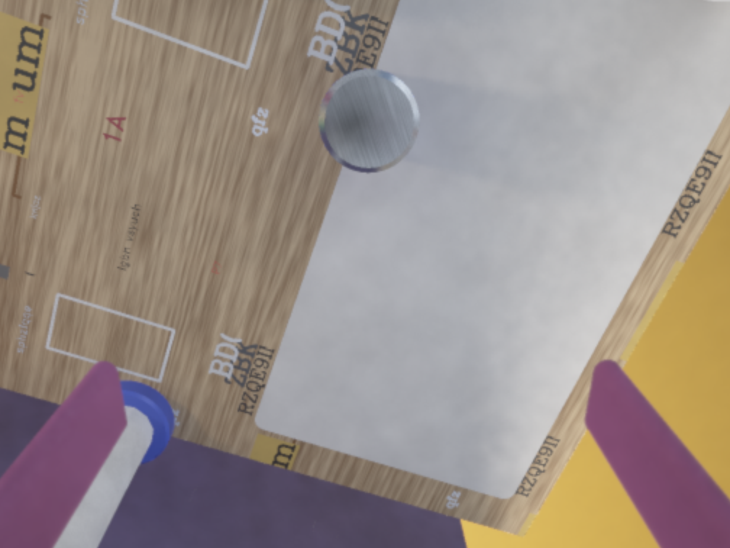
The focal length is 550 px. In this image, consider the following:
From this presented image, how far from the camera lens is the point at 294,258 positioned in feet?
1.697

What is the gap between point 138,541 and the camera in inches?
23.92

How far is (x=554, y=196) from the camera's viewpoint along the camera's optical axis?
19.79 inches

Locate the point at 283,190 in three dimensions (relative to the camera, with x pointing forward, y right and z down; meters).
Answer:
(0.495, -0.074, -0.075)

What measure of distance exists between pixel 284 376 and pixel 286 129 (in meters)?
0.242

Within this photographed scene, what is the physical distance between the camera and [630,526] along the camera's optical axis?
1.761 m

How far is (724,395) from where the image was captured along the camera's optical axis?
5.260ft

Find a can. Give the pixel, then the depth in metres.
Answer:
[368,121], 0.358 metres

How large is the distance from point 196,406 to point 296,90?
32.9 cm

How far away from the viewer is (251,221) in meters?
0.504

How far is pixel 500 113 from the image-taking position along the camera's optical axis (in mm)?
477

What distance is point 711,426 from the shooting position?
164.0cm

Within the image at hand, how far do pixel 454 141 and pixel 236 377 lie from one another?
31.1 cm

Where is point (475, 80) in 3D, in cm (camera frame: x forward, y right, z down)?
(46.7, 9.3, -16.3)
